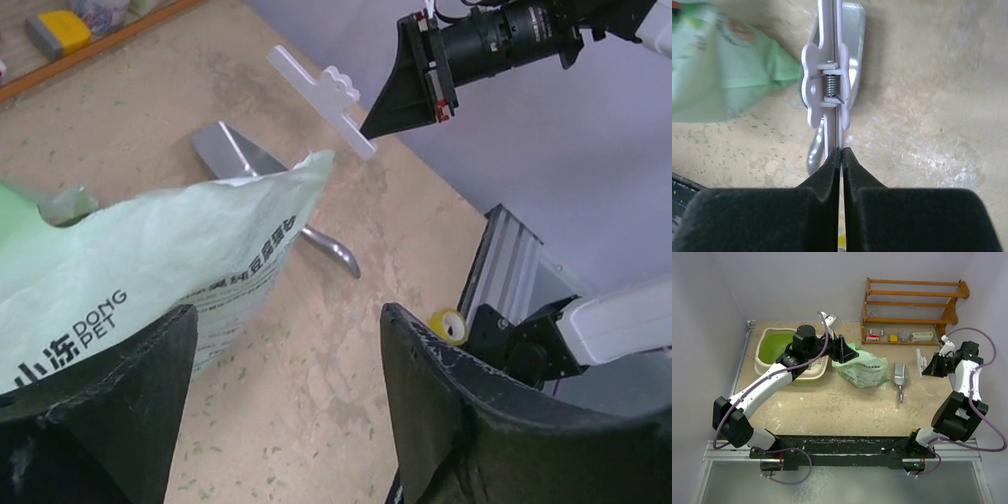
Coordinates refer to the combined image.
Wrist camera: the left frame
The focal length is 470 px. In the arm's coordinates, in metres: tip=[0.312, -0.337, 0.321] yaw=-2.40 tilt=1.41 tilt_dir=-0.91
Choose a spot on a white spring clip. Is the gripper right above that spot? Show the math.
White spring clip: pixel (322, 98)
Where the gripper would land: (133, 443)
Gap right in the picture ≈ 0.102 m
Gap up in the picture ≈ 0.314 m
Picture right, in the arm's axes = (cos(yaw), sin(yaw)) = (cos(-2.40), sin(-2.40)) = (-0.737, -0.675)
Picture up, in the arm's axes = (-sin(yaw), cos(yaw)) = (0.675, -0.737)
Move = gap right · picture right + gap up · picture up = 0.102 · (-0.737, -0.675) + 0.314 · (0.675, -0.737) = (0.137, -0.300) m
New position = tip + move = (0.312, -0.337) + (0.137, -0.300) = (0.449, -0.637) m
Length of the move = √(0.137² + (-0.300)²) = 0.330 m
Lined up (within 0.02 m)? 0.330 ≥ 0.02, so no
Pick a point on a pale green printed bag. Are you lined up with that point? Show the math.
Pale green printed bag: pixel (105, 268)
Where the gripper would land: (133, 443)
Gap right in the picture ≈ -0.055 m
Gap up in the picture ≈ 0.053 m
Picture right, in the arm's axes = (cos(yaw), sin(yaw)) = (cos(-2.40), sin(-2.40)) = (-0.737, -0.675)
Picture up, in the arm's axes = (-sin(yaw), cos(yaw)) = (0.675, -0.737)
Move = gap right · picture right + gap up · picture up = -0.055 · (-0.737, -0.675) + 0.053 · (0.675, -0.737) = (0.076, -0.002) m
New position = tip + move = (0.312, -0.337) + (0.076, -0.002) = (0.388, -0.339) m
Length of the move = √(0.076² + (-0.002)²) = 0.076 m
Lined up (within 0.02 m)? 0.076 ≥ 0.02, so no
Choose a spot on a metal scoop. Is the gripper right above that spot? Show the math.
Metal scoop: pixel (238, 155)
Where the gripper would land: (133, 443)
Gap right in the picture ≈ 0.052 m
Gap up in the picture ≈ 0.302 m
Picture right, in the arm's axes = (cos(yaw), sin(yaw)) = (cos(-2.40), sin(-2.40)) = (-0.737, -0.675)
Picture up, in the arm's axes = (-sin(yaw), cos(yaw)) = (0.675, -0.737)
Move = gap right · picture right + gap up · picture up = 0.052 · (-0.737, -0.675) + 0.302 · (0.675, -0.737) = (0.166, -0.258) m
New position = tip + move = (0.312, -0.337) + (0.166, -0.258) = (0.478, -0.595) m
Length of the move = √(0.166² + (-0.258)²) = 0.307 m
Lined up (within 0.02 m)? 0.307 ≥ 0.02, so no
